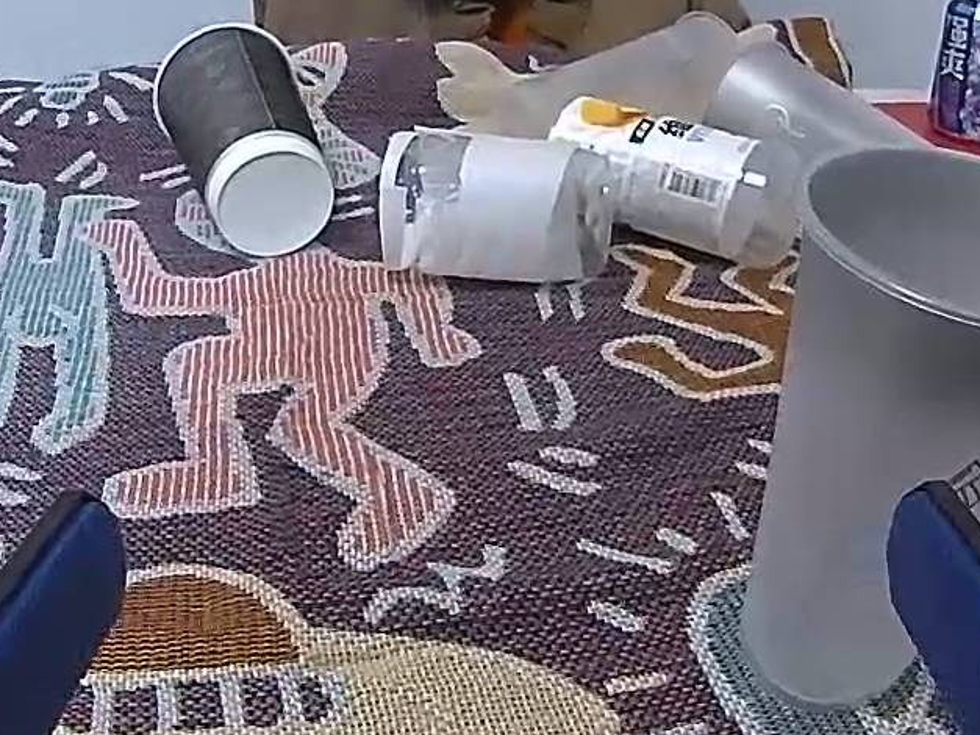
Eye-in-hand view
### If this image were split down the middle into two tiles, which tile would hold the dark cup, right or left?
left

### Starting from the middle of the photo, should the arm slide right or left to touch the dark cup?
left

